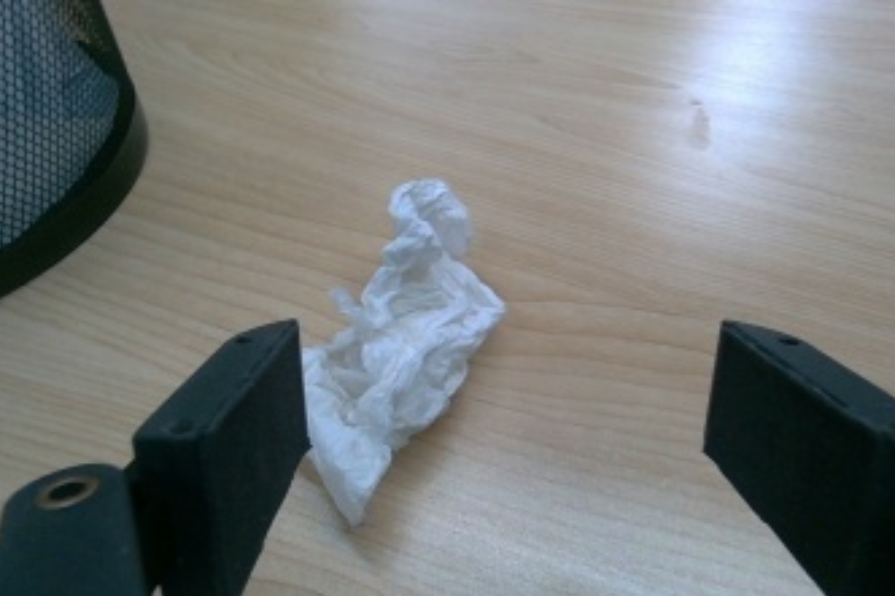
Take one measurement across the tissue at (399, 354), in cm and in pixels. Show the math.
Real size ≈ 3.9 cm
Endpoints: (348, 325), (458, 387)
Apparent size = sqrt((458 - 348)^2 + (387 - 325)^2) = 126 px
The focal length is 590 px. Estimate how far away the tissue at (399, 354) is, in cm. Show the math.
Distance from the camera = focal length * real size / apparent size = 590 * 3.9 / 126 = 18.3 cm
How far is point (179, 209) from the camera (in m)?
0.235
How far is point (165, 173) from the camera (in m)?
0.248
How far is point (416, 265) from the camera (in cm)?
18.3
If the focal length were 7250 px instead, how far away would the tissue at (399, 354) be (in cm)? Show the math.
Distance from the camera = focal length * real size / apparent size = 7250 * 3.9 / 126 = 224.4 cm
